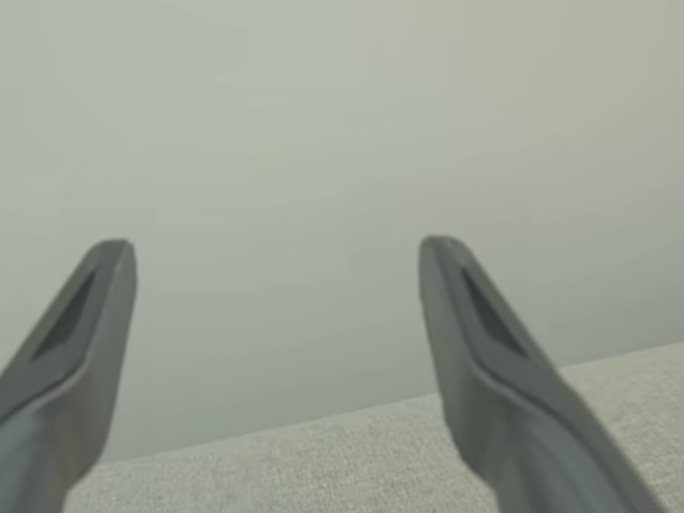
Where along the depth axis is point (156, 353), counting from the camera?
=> About 57.4 cm.
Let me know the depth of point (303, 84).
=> Its depth is about 49.1 cm.
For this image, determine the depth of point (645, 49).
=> Its depth is about 52.1 cm.
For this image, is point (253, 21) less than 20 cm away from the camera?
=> No.
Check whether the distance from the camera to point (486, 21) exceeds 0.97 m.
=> No.
